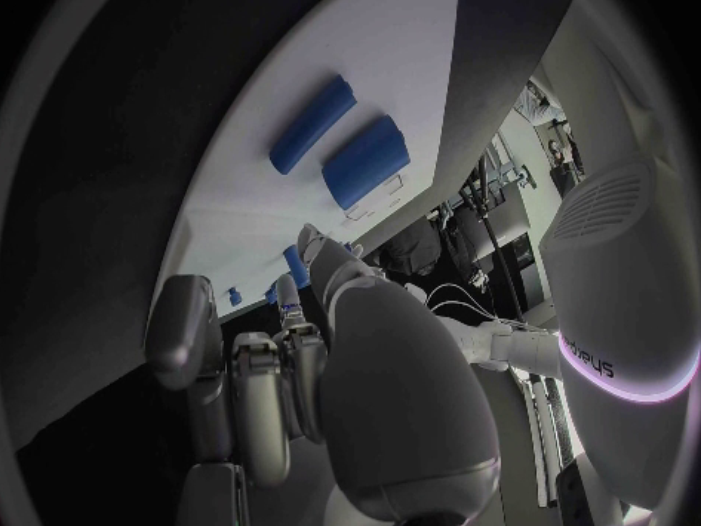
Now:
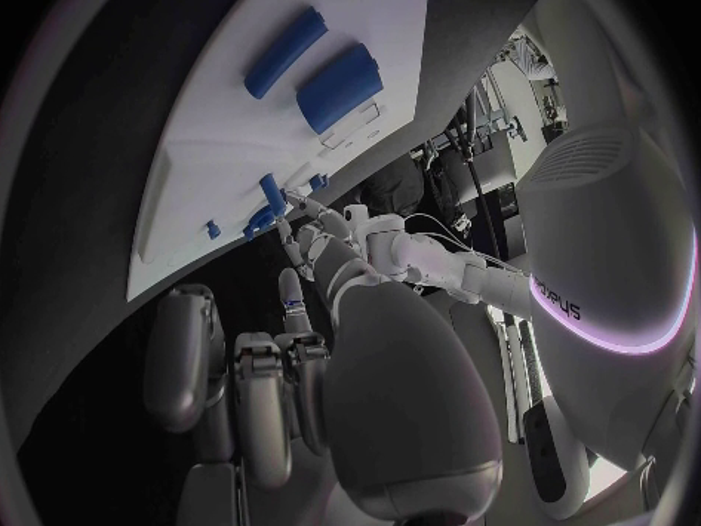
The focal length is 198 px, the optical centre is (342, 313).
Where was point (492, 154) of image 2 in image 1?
[505, 207]
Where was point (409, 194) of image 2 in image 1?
[427, 255]
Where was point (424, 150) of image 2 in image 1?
[439, 210]
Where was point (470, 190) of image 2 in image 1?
[486, 246]
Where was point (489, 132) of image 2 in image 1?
[501, 185]
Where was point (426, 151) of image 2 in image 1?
[441, 211]
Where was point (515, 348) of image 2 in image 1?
[542, 407]
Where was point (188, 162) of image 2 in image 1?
[210, 233]
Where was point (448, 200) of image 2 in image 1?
[464, 257]
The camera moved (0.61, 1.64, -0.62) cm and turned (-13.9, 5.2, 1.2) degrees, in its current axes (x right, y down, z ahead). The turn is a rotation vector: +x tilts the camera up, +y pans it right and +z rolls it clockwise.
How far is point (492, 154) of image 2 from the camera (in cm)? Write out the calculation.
Match in image 1: (505, 207)
Lens distortion: too large to triangulate
Depth by eye ≈ 110.7 cm
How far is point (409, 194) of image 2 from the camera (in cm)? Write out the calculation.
Match in image 1: (427, 255)
Lens distortion: too large to triangulate
Depth by eye ≈ 138.3 cm
